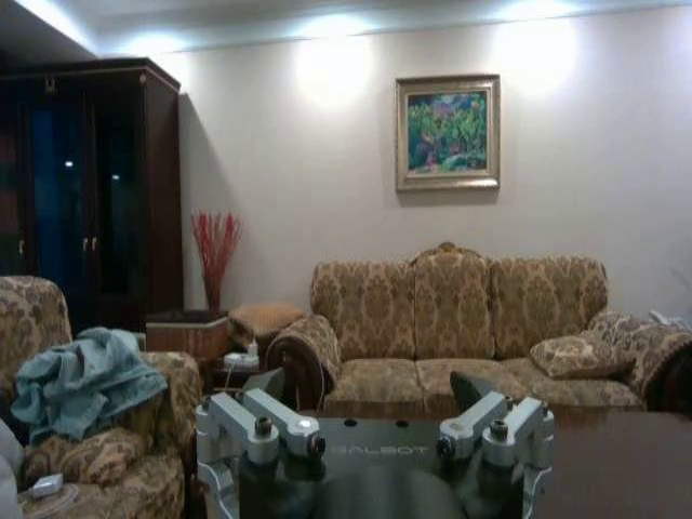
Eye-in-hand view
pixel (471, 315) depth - 7.9 feet
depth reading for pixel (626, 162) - 8.6 feet
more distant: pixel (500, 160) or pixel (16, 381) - pixel (500, 160)
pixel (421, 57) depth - 9.1 feet
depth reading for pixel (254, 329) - 7.6 feet
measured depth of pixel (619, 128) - 8.6 feet
